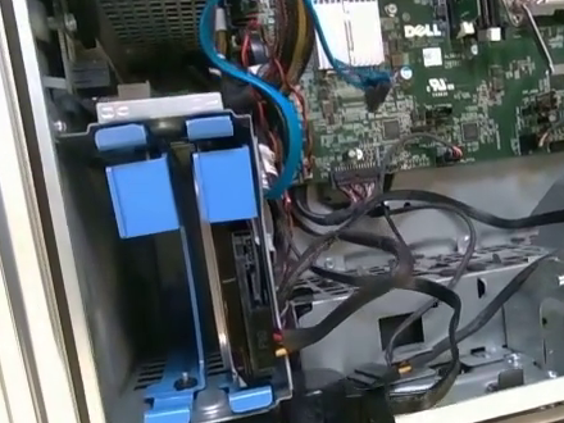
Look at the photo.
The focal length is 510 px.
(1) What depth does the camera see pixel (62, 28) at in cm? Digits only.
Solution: 19.9
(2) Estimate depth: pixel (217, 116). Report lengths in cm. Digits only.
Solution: 19.4
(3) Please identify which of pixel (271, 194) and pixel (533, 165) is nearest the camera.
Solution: pixel (271, 194)
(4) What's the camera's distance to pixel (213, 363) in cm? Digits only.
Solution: 22.7
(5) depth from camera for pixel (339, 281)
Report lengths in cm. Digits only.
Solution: 28.7
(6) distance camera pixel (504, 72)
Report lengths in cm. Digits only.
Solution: 35.9
